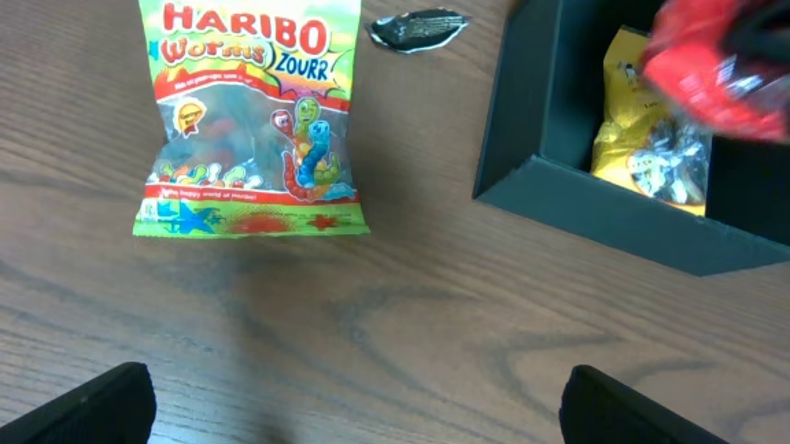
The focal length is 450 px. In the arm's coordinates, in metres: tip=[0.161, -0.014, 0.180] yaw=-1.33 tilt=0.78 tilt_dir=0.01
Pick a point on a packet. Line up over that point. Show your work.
Packet: pixel (251, 43)
Where the gripper would land: (283, 372)
Gap right in the image: about -0.035 m
Gap up in the image: about 0.199 m
Image right, in the arm's axes = (cos(yaw), sin(yaw)) = (cos(-1.33), sin(-1.33)) = (0.238, -0.971)
Image up, in the arm's axes = (-sin(yaw), cos(yaw)) = (0.971, 0.238)
Move = gap right * image right + gap up * image up = -0.035 * (0.238, -0.971) + 0.199 * (0.971, 0.238) = (0.185, 0.081) m
Goal = tip + move = (0.161, -0.014) + (0.185, 0.081) = (0.346, 0.067) m
Distance to move = sqrt(0.185^2 + 0.081^2) = 0.202 m
Lined up before the move (within 0.02 m)? 0.202 >= 0.02, so no
